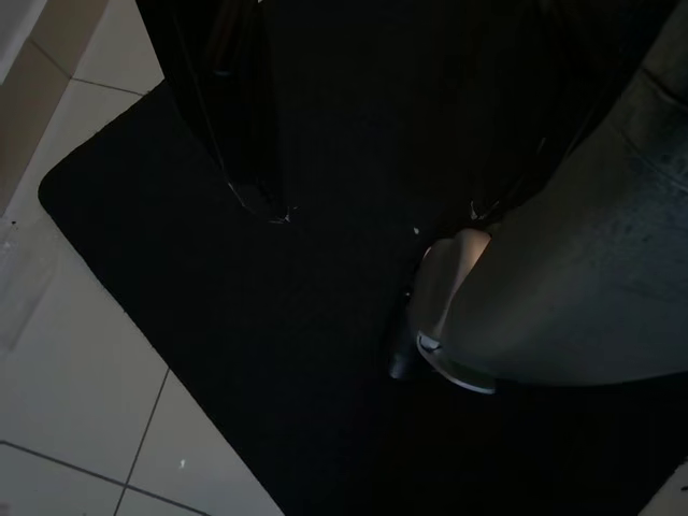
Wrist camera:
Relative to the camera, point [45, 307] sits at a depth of 64.6 cm.
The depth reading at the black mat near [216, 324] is 61.4 cm.
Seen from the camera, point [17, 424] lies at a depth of 61.1 cm.
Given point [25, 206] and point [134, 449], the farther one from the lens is point [25, 206].
